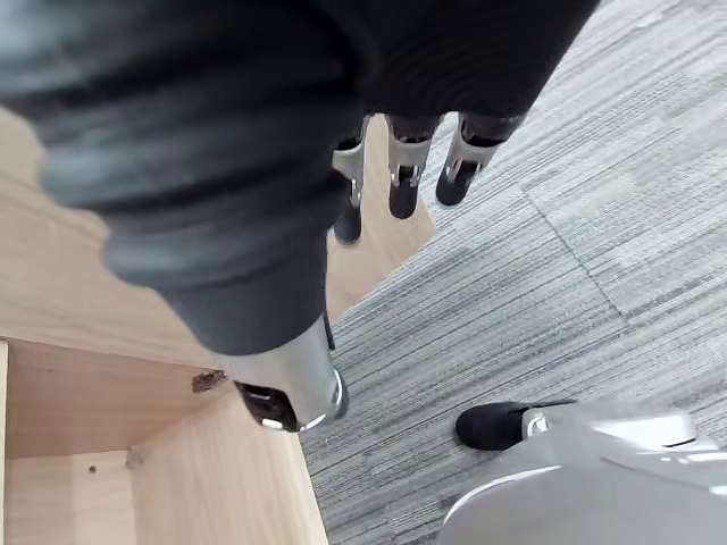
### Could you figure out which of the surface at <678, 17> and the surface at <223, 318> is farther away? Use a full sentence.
From the camera's viewpoint, the farther of the surface at <678, 17> and the surface at <223, 318> is the surface at <678, 17>.

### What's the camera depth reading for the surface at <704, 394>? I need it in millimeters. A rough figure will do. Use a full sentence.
From the look of it, the surface at <704, 394> is 446 millimetres from the camera.

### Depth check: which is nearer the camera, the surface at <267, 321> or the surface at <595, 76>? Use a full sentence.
Between the surface at <267, 321> and the surface at <595, 76>, the one closer to the camera is the surface at <267, 321>.

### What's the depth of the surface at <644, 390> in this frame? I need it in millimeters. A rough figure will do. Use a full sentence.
In this image, the depth of the surface at <644, 390> is roughly 475 millimetres.

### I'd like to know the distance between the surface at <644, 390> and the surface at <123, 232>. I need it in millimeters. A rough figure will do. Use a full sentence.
In the real scene, the surface at <644, 390> and the surface at <123, 232> are separated by 629 millimetres, point to point.

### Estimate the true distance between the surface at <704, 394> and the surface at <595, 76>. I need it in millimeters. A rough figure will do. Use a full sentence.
The Euclidean distance from the surface at <704, 394> to the surface at <595, 76> measures 579 millimetres.

